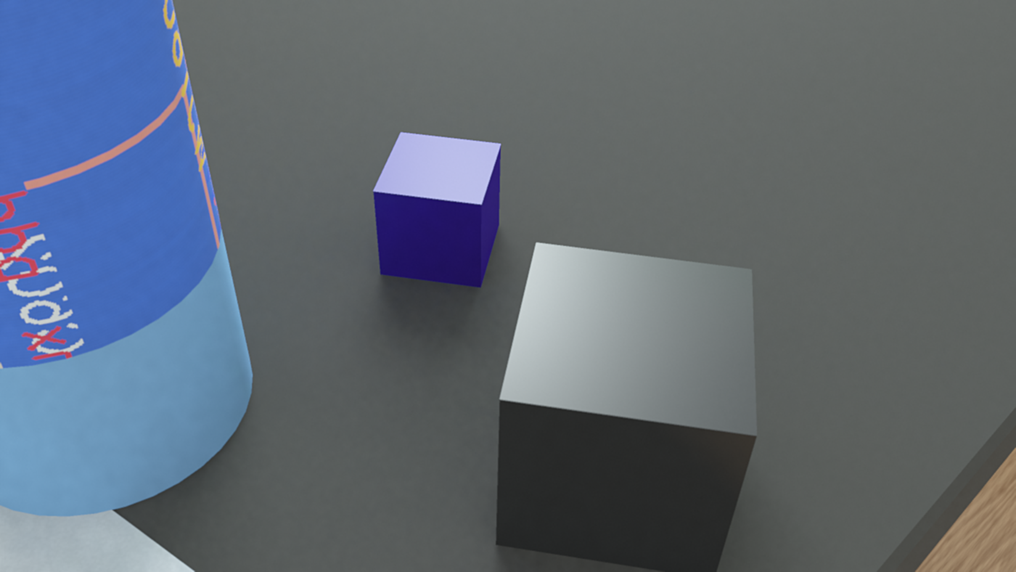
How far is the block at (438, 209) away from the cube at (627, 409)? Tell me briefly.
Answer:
About 84 mm.
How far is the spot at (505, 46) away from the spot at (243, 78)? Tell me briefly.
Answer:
About 86 mm.
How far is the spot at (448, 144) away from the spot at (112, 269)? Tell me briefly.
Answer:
About 100 mm.
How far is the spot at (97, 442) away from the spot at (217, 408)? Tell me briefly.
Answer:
About 24 mm.
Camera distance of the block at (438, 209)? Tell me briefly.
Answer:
Looks like 220 mm.
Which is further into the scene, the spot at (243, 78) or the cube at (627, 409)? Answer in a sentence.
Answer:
That would be the spot at (243, 78).
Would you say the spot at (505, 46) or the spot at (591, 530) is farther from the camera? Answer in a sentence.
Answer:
The spot at (505, 46), it's more distant.
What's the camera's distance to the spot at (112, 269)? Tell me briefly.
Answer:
Approximately 153 mm.
